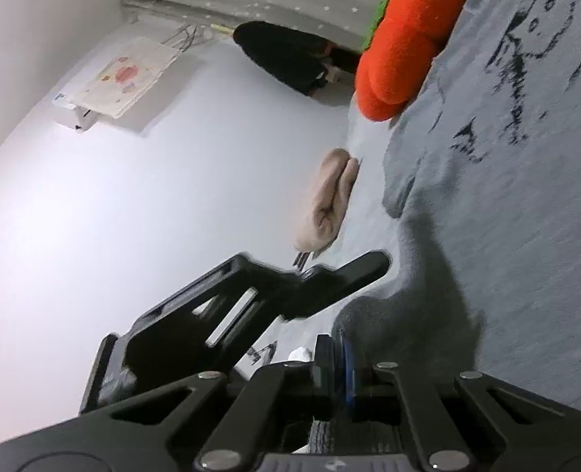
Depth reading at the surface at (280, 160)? 2.4 m
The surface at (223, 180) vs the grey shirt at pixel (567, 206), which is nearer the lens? the grey shirt at pixel (567, 206)
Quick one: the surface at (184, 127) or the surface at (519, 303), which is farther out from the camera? the surface at (184, 127)
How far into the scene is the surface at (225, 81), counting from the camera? 2.7 m
